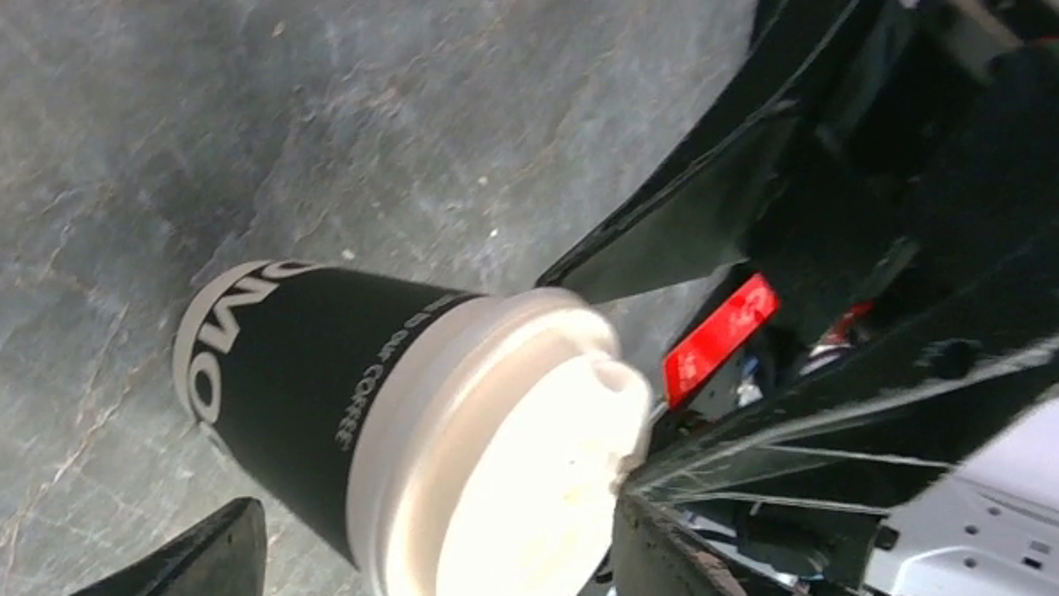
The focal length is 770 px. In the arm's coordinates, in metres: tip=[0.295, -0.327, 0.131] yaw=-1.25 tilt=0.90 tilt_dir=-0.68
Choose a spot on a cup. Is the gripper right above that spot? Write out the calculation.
Cup: at (429, 410)
Going straight down, the gripper lands at: (392, 486)
Offset right in the image ≈ 0.008 m
Offset up in the image ≈ 0.015 m
Image right, in the arm's axes = (cos(yaw), sin(yaw)) = (cos(-1.25), sin(-1.25)) = (0.315, -0.949)
Image up, in the arm's axes = (-sin(yaw), cos(yaw)) = (0.949, 0.315)
Move = offset right * image right + offset up * image up = 0.008 * (0.315, -0.949) + 0.015 * (0.949, 0.315) = (0.017, -0.003) m
Goal = tip + move = (0.295, -0.327) + (0.017, -0.003) = (0.312, -0.330) m
Distance to move = sqrt(0.017^2 + (-0.003)^2) = 0.017 m
Lined up (within 0.02 m)? 0.017 < 0.02, so yes
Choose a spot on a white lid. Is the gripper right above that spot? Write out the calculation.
White lid: at (502, 443)
Going straight down, the gripper lands at: (392, 486)
Offset right in the image ≈ 0.016 m
Offset up in the image ≈ 0.008 m
Image right, in the arm's axes = (cos(yaw), sin(yaw)) = (cos(-1.25), sin(-1.25)) = (0.315, -0.949)
Image up, in the arm's axes = (-sin(yaw), cos(yaw)) = (0.949, 0.315)
Move = offset right * image right + offset up * image up = 0.016 * (0.315, -0.949) + 0.008 * (0.949, 0.315) = (0.013, -0.013) m
Goal = tip + move = (0.295, -0.327) + (0.013, -0.013) = (0.308, -0.340) m
Distance to move = sqrt(0.013^2 + (-0.013)^2) = 0.018 m
Lined up (within 0.02 m)? 0.018 < 0.02, so yes
